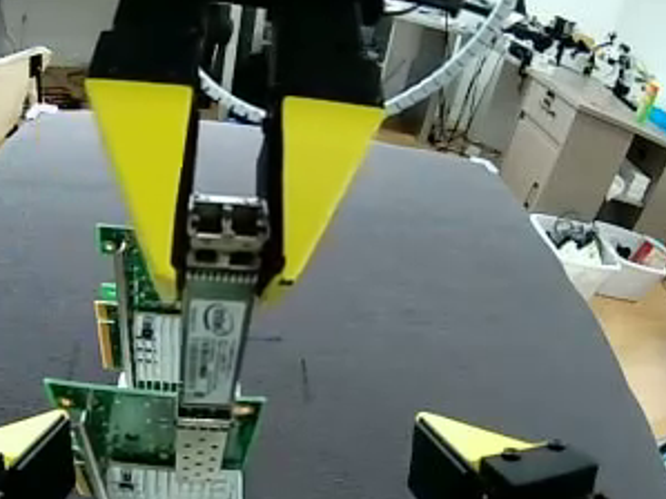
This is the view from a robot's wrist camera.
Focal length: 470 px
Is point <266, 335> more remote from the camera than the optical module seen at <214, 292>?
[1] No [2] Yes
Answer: [2]
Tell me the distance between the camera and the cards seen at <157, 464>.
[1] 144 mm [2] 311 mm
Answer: [1]
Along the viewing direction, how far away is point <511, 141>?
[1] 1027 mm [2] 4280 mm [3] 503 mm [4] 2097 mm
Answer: [4]
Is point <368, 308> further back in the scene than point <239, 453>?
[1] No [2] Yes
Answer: [2]
